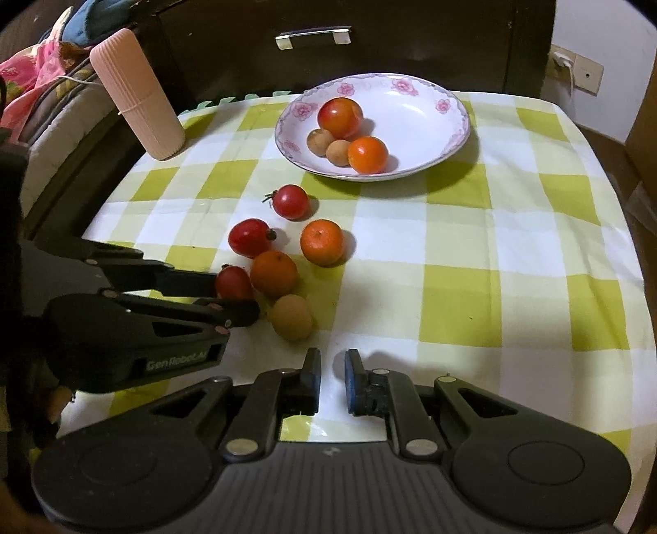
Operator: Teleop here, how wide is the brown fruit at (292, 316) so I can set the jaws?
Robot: 2.8cm
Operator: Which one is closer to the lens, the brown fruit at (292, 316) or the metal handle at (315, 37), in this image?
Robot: the brown fruit
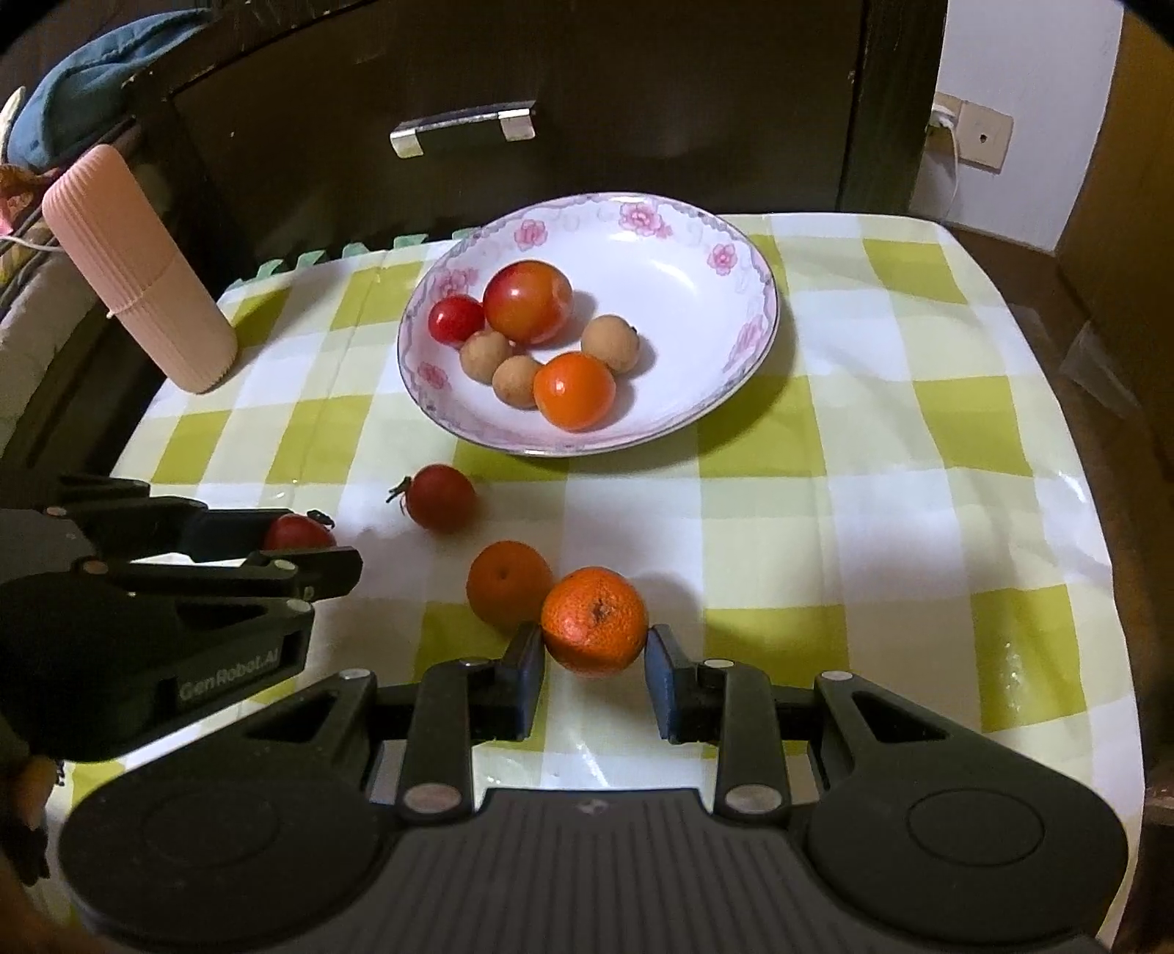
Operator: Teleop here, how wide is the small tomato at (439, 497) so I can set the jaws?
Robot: 3.3cm
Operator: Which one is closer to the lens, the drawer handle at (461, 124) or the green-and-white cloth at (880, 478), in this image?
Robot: the green-and-white cloth
